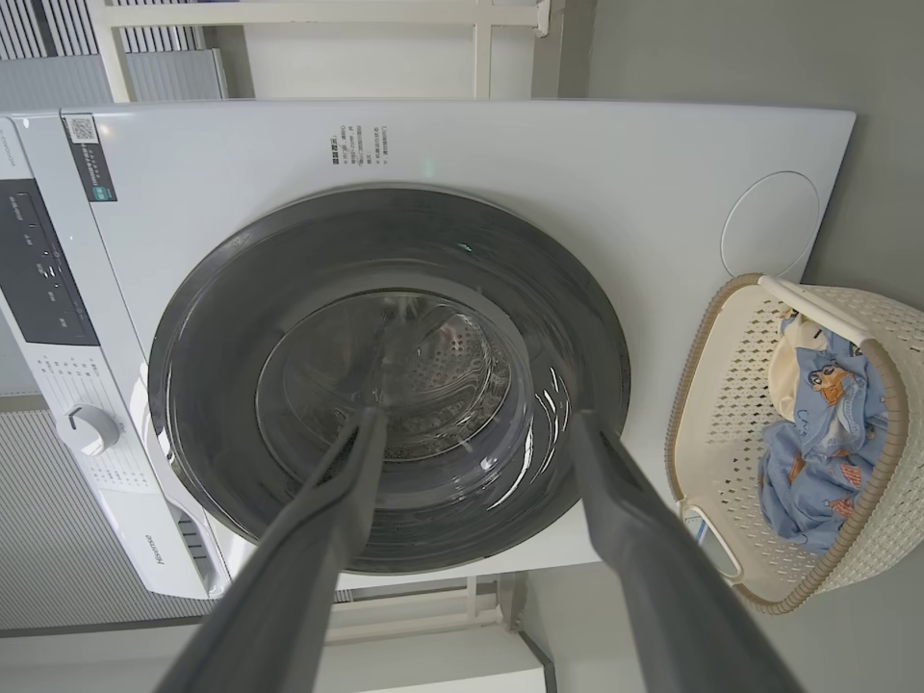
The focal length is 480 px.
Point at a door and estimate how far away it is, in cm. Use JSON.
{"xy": [234, 318], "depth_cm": 40.7}
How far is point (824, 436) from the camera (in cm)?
43.6
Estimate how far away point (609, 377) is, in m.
0.480
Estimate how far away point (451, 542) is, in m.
0.591
